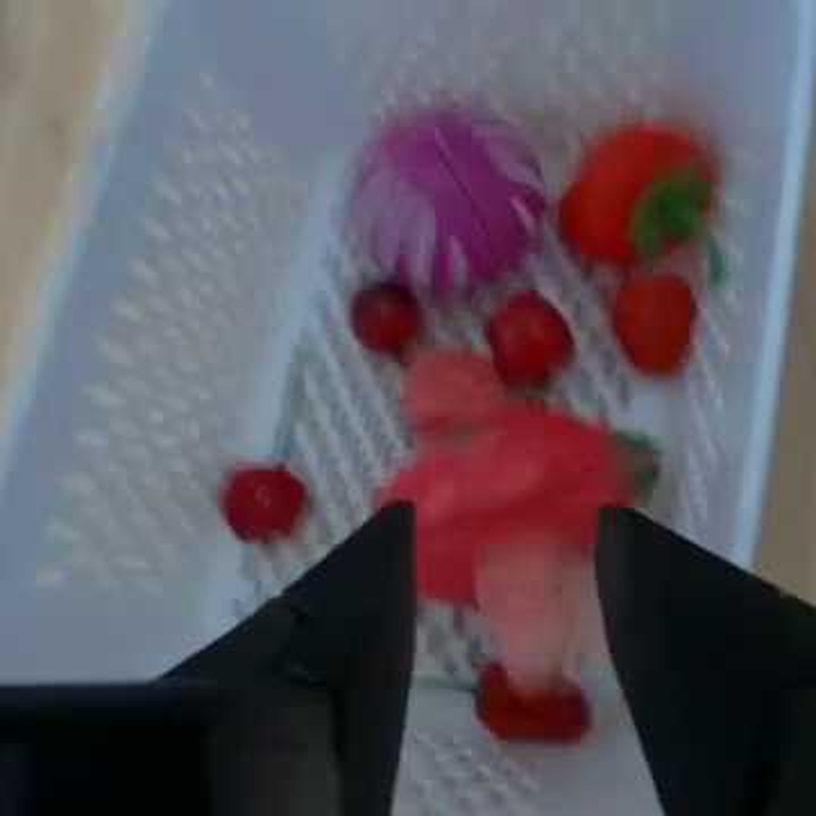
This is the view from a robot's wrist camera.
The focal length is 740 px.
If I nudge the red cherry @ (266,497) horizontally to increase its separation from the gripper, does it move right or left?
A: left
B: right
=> A
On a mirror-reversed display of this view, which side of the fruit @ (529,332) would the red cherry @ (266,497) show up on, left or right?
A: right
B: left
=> A
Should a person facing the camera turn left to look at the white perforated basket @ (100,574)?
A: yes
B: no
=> B
